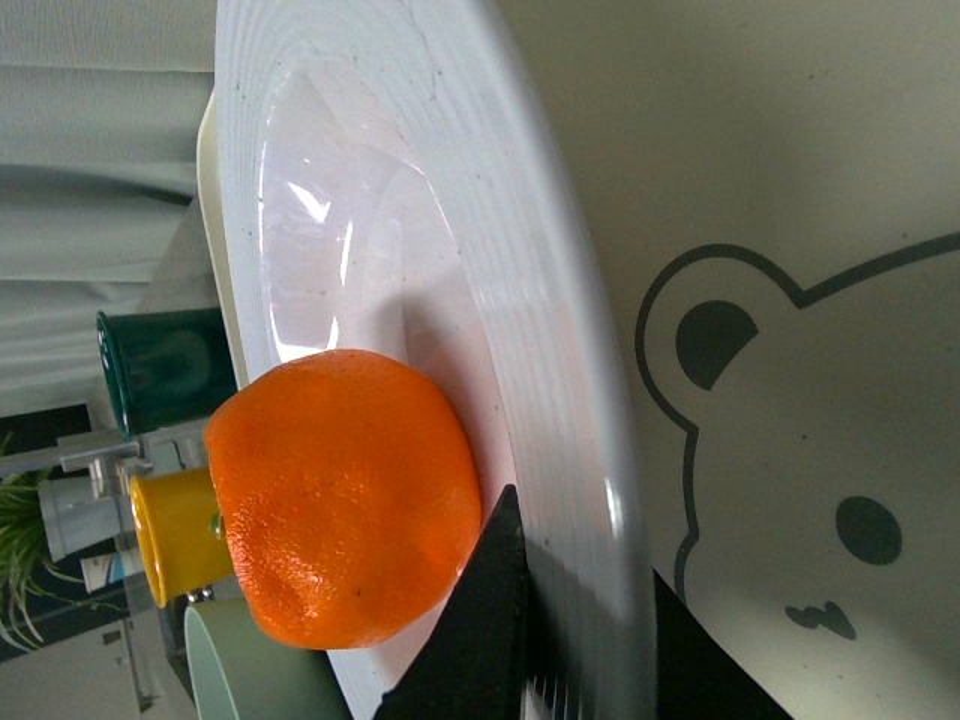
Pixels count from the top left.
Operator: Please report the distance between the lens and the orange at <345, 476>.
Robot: It's about 12.3 centimeters away.
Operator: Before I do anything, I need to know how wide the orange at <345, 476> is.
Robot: I'd estimate 5.6 centimeters.
